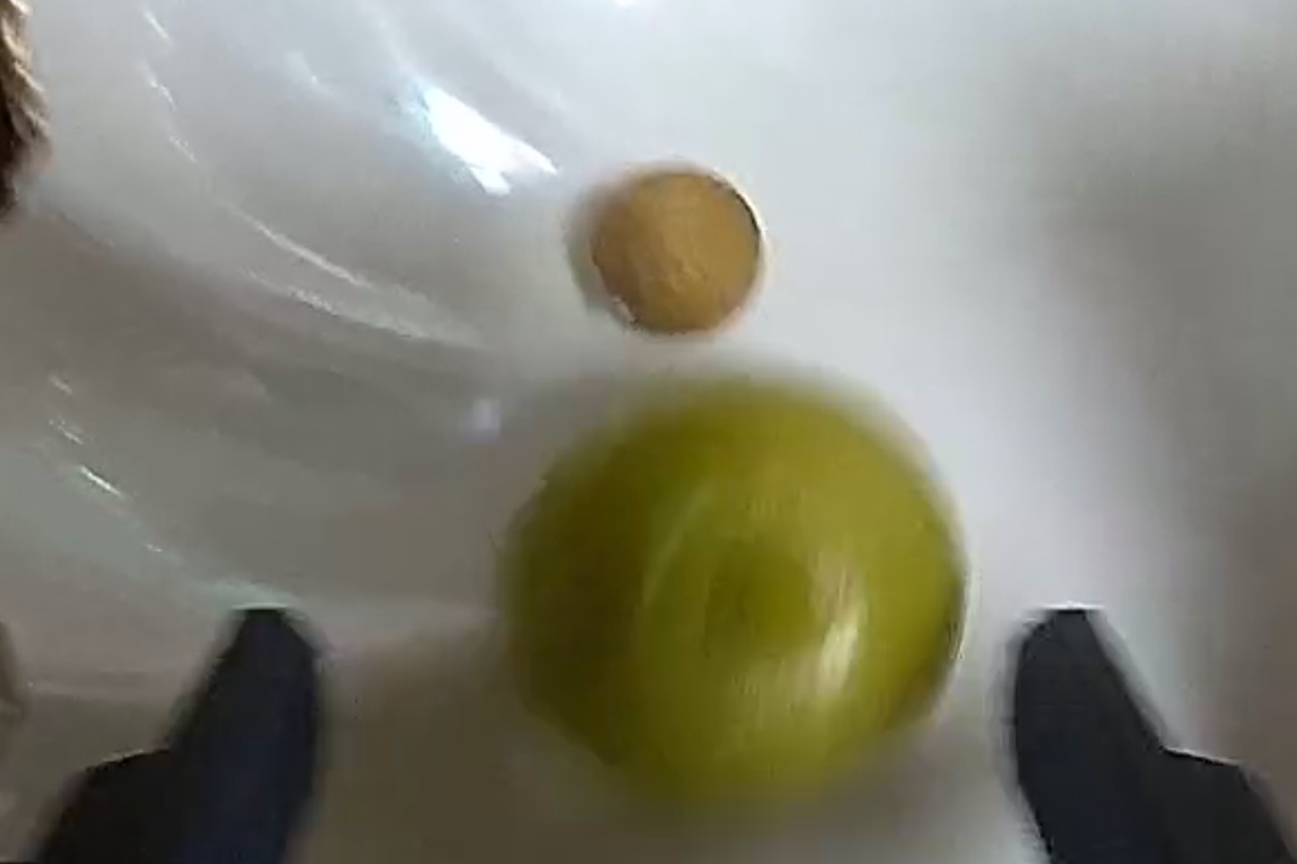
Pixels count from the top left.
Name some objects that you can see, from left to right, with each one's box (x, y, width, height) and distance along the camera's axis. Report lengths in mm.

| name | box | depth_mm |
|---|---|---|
| green round fruit | [502, 382, 462, 424] | 121 |
| small brown ball | [583, 167, 178, 170] | 177 |

